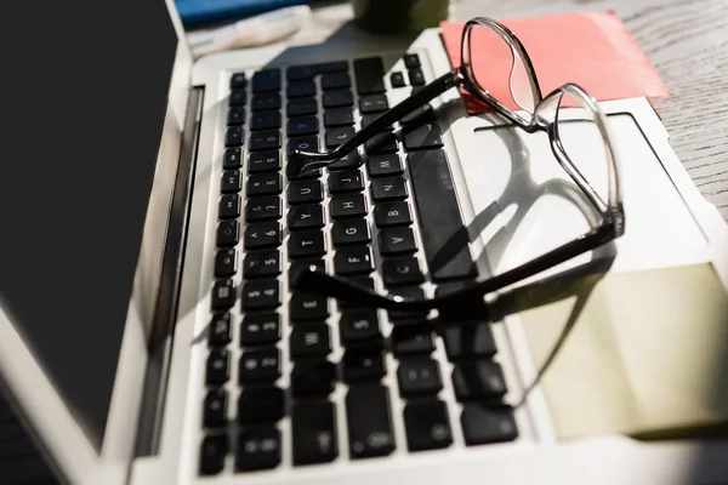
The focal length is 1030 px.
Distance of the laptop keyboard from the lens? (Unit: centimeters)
About 43.8 centimetres

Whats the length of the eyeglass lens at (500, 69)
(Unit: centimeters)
About 5.4 centimetres

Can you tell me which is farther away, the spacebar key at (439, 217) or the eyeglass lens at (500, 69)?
The eyeglass lens

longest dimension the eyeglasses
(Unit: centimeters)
About 15.7 centimetres

